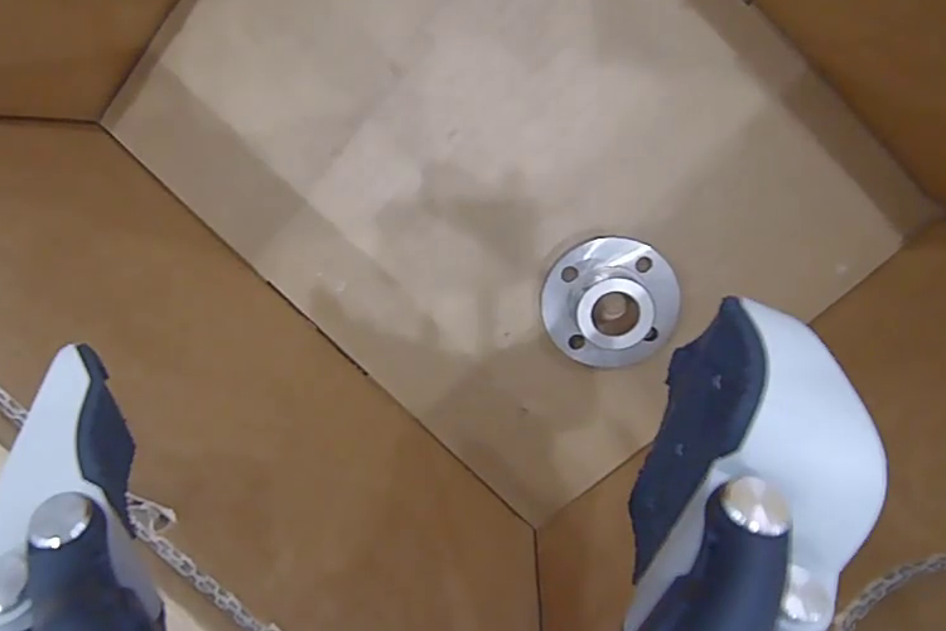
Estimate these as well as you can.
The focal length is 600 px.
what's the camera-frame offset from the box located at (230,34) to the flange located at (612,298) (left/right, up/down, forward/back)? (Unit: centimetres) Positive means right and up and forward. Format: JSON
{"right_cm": 16.3, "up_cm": -11.3, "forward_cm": -0.2}
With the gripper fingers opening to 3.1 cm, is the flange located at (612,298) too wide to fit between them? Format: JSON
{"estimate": true}
